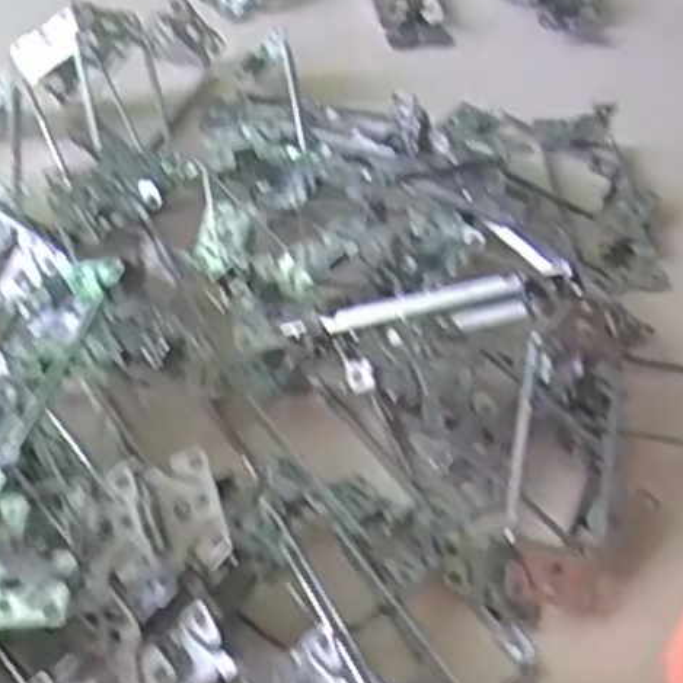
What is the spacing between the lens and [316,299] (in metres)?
0.405

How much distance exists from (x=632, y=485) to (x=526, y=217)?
0.121m

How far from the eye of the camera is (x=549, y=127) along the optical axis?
1.573 feet

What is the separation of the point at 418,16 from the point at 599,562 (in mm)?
296

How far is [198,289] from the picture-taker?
0.392 meters

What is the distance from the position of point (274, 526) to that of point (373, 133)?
0.660 feet

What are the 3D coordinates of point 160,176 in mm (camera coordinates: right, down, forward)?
(-75, -68, 419)

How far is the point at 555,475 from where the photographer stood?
0.366 meters

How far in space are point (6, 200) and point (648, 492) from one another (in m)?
0.268

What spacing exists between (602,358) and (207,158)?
0.180 metres

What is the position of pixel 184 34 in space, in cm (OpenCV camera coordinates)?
(-7.5, -14.6, 47.8)

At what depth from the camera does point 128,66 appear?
459 millimetres

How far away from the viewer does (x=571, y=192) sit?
0.449 meters

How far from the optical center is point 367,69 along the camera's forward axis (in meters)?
0.483

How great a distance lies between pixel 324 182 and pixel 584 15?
0.205 metres

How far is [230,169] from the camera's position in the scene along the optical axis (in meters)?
0.420

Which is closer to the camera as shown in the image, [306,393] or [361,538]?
[361,538]

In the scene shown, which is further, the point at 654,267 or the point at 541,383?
the point at 654,267

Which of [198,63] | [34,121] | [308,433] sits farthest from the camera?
[198,63]

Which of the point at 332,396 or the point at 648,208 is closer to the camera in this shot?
the point at 332,396

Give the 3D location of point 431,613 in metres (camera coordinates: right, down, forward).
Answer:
(0.030, 0.089, 0.337)

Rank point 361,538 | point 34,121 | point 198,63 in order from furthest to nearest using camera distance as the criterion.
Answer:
1. point 198,63
2. point 34,121
3. point 361,538

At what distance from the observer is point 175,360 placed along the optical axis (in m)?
0.371
